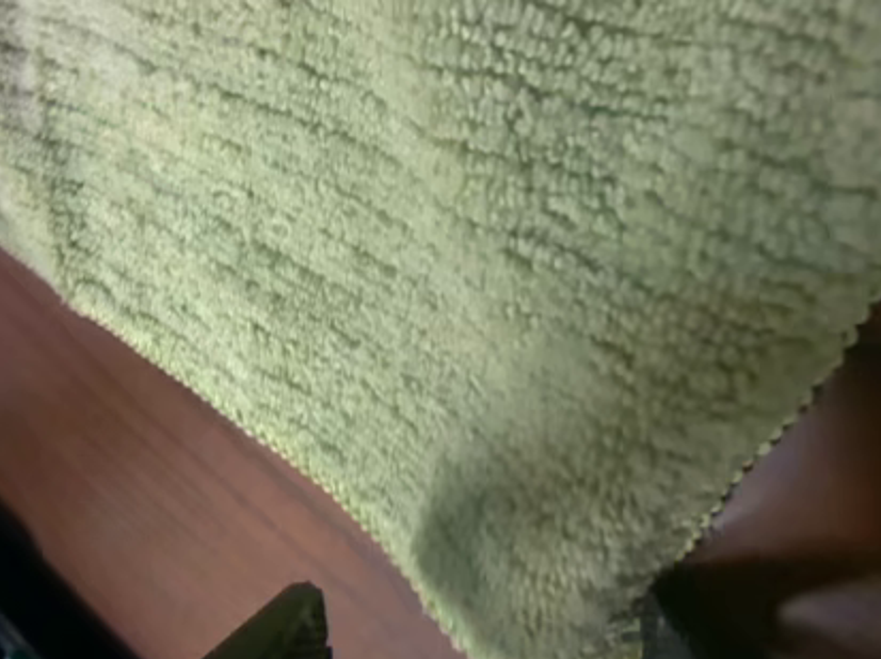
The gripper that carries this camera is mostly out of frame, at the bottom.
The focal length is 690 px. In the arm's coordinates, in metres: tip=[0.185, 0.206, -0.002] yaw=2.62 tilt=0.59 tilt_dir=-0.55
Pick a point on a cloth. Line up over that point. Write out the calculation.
Cloth: pixel (502, 235)
Where the gripper would land: (516, 594)
Error right in the picture ≈ -0.004 m
Error up in the picture ≈ 0.052 m
Picture right, in the arm's axes = (cos(yaw), sin(yaw)) = (cos(2.62), sin(2.62)) = (-0.867, 0.498)
Picture up, in the arm's axes = (-sin(yaw), cos(yaw)) = (-0.498, -0.867)
Move = error right · picture right + error up · picture up = -0.004 · (-0.867, 0.498) + 0.052 · (-0.498, -0.867) = (-0.022, -0.047) m
Goal = tip + move = (0.185, 0.206) + (-0.022, -0.047) = (0.163, 0.159) m
Distance to move = √((-0.022)² + (-0.047)²) = 0.052 m
Lined up before the move (within 0.02 m)? 0.052 ≥ 0.02, so no
